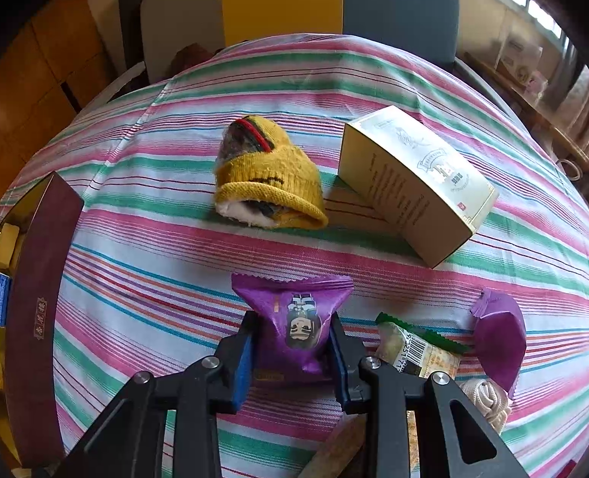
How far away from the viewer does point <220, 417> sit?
about 9.1 cm

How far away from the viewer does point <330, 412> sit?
about 9.3 cm

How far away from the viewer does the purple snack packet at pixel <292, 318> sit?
about 8.9 cm

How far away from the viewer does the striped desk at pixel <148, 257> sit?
about 13.7 cm

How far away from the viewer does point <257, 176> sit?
about 12.0 cm

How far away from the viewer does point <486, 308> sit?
about 8.9 cm

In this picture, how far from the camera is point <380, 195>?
about 13.8 cm

